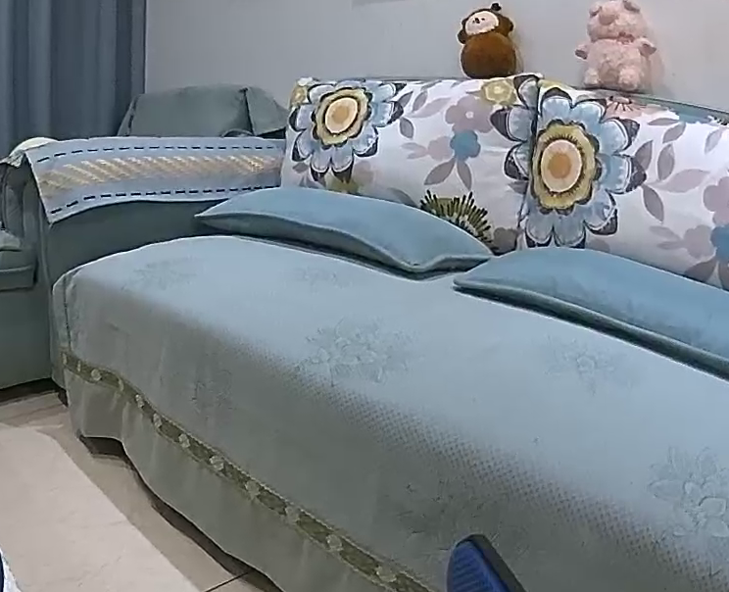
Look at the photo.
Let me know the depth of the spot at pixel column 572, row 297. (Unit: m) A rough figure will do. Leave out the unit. 0.9
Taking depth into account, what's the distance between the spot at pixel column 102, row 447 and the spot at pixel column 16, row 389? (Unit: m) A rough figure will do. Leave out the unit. 0.4
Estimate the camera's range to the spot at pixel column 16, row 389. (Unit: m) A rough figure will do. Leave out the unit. 1.4
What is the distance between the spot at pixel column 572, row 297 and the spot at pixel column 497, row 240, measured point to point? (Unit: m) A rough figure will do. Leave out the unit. 0.3
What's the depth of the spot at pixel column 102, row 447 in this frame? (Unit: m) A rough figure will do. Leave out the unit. 1.2
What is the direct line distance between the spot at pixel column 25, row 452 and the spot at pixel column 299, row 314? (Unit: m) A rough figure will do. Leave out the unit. 0.8
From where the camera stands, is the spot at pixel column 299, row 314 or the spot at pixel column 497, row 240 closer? spot at pixel column 299, row 314
